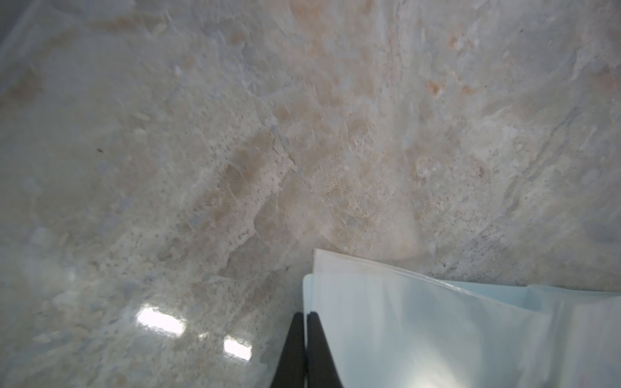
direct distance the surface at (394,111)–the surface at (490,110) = 0.07 m
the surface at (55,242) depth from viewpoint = 0.08 m
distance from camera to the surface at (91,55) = 0.08 m
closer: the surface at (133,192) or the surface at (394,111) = the surface at (133,192)
